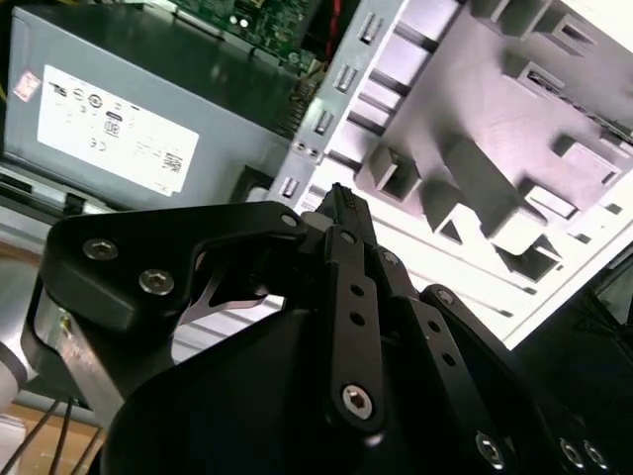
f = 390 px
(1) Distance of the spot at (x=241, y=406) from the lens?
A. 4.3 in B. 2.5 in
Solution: B.
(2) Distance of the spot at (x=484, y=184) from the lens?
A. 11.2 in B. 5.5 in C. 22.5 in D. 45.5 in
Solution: A.
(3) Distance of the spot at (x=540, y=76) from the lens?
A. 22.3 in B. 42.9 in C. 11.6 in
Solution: C.
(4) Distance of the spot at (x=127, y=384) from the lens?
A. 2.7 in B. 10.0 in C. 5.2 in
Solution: A.
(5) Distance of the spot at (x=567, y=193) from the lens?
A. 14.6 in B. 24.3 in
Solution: A.
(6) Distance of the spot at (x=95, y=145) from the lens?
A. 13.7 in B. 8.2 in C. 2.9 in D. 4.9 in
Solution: B.
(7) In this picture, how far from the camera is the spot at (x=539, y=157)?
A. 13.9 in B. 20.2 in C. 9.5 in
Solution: A.
